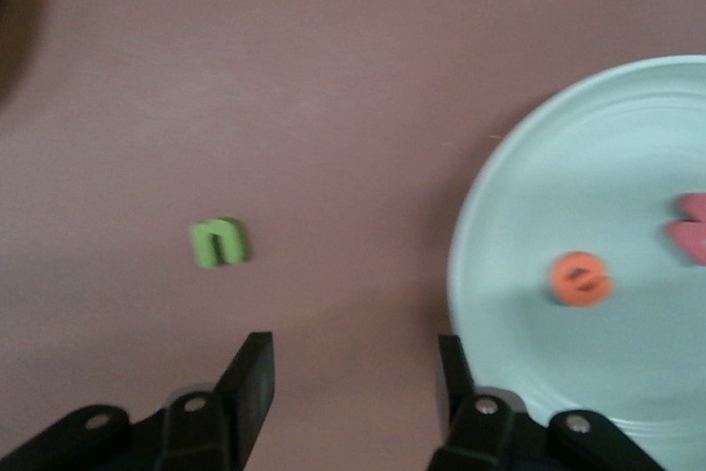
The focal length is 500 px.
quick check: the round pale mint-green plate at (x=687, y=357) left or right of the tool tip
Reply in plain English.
Horizontally, the round pale mint-green plate is offset from the gripper to the right.
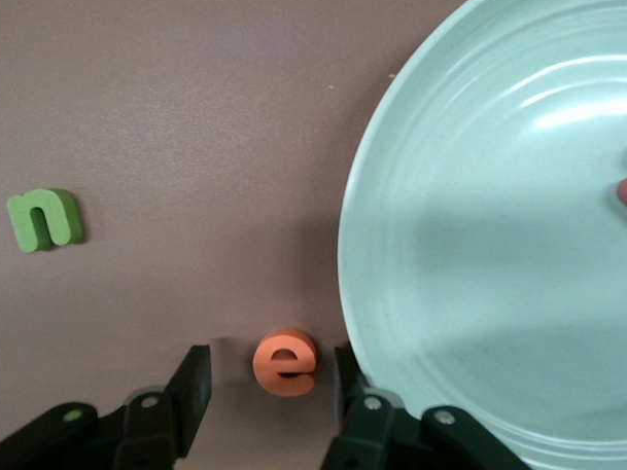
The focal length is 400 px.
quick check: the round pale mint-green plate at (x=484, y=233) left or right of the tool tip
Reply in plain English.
Horizontally, the round pale mint-green plate is offset from the gripper to the right.
